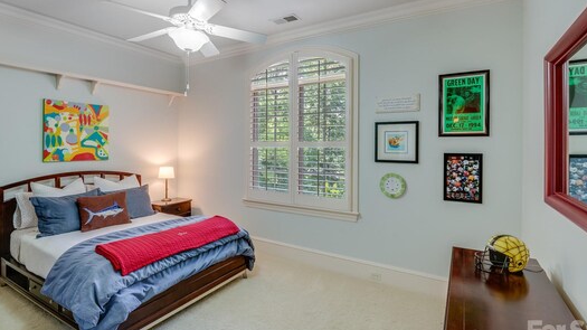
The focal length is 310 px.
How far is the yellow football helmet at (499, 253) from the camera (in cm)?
169.4
